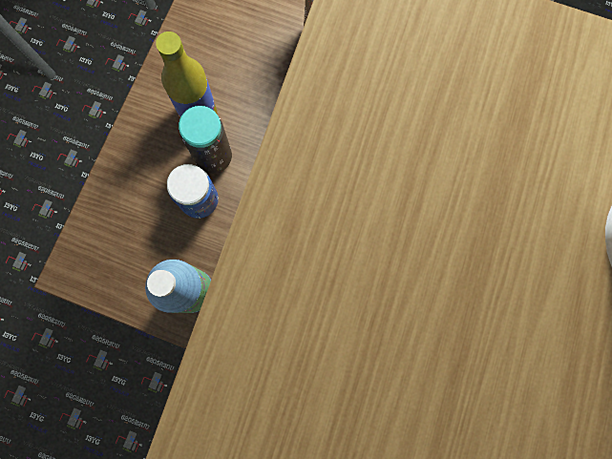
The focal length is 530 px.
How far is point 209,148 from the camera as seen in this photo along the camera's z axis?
719 mm

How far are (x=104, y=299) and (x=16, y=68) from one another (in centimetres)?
116.3

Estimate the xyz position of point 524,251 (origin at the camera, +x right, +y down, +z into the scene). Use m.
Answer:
(0.086, 0.009, 0.208)

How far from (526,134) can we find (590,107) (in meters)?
0.031

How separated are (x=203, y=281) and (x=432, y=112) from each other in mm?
550

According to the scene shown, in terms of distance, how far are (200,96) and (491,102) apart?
0.583 m

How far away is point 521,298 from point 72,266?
750 millimetres

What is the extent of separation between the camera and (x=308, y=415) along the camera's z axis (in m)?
0.195

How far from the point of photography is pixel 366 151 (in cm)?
21.2

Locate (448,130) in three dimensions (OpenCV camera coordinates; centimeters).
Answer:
(5.8, -4.1, 21.5)

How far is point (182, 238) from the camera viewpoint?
82.3 cm

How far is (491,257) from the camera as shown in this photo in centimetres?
20.7

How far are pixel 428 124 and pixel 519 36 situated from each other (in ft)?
0.189

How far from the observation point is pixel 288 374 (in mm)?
197

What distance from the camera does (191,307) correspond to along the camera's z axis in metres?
0.696

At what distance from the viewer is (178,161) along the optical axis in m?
0.842

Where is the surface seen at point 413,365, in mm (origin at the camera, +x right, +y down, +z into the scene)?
(41, 51, 200)

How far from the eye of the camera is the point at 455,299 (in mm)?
204
